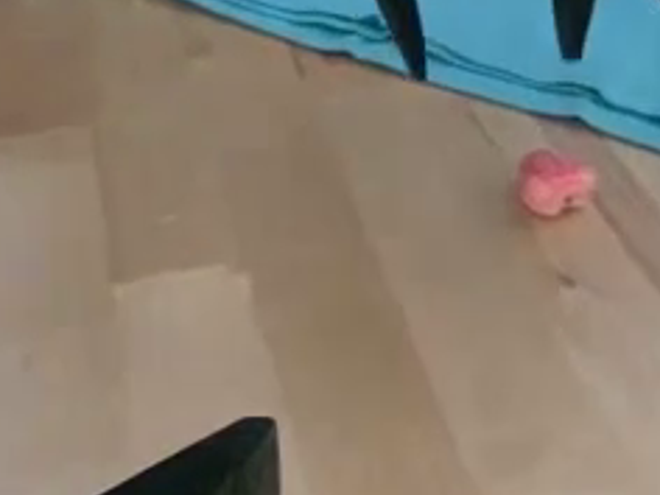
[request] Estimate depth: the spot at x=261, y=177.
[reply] 37.8 cm
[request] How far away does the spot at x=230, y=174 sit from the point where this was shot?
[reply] 38.0 cm
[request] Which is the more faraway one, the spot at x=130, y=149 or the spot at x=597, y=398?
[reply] The spot at x=130, y=149
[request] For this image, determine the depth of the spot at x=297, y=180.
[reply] 37.6 cm
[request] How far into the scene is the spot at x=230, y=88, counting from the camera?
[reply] 42.6 cm
